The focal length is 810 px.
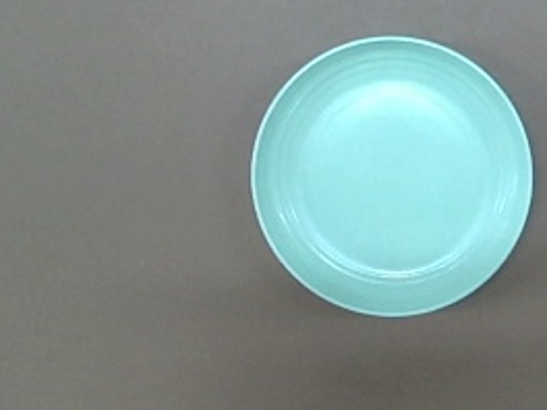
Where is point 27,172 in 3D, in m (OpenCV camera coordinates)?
(-0.180, -0.026, 0.635)

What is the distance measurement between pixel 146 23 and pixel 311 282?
8.82 inches

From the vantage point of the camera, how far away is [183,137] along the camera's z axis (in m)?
0.608

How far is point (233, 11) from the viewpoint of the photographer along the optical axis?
1.926 feet

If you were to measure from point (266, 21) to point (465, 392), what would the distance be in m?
0.310

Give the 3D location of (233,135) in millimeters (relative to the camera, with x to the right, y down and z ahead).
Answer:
(-28, -52, 600)

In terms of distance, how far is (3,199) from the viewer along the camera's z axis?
25.25 inches

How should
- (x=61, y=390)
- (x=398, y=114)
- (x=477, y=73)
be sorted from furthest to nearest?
1. (x=61, y=390)
2. (x=398, y=114)
3. (x=477, y=73)

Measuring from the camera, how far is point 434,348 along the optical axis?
593 millimetres

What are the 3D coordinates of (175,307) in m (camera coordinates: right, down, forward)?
(-0.071, 0.075, 0.627)

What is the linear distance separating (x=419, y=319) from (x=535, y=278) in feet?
0.297

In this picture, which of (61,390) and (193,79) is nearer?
(193,79)

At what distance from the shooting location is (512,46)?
551 millimetres

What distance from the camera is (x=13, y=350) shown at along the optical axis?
657 millimetres

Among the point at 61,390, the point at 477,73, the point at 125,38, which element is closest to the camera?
the point at 477,73

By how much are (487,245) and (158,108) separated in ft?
0.852

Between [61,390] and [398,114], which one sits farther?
[61,390]

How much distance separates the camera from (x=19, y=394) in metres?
0.661

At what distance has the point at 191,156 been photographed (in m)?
0.608

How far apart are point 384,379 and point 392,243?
105 mm

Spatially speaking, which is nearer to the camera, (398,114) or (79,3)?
(398,114)

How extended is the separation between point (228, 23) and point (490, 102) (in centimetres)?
19.8

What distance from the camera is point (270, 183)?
22.77 inches
